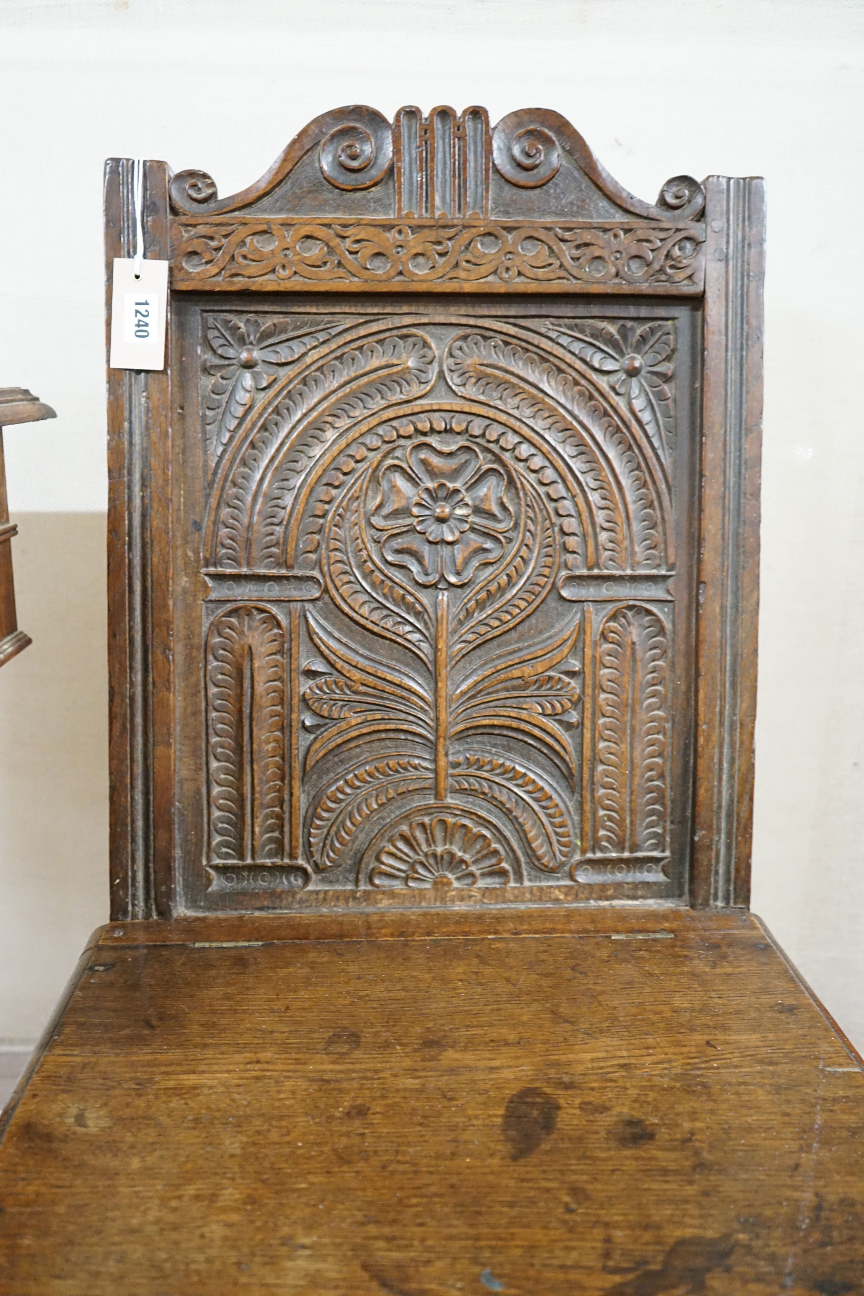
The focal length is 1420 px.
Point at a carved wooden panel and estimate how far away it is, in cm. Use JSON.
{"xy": [437, 526], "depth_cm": 106.1}
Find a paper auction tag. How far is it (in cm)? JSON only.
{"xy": [139, 314], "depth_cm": 100.6}
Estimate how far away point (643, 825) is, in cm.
107.9
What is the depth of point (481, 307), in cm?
104.0
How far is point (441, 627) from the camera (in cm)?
106.4
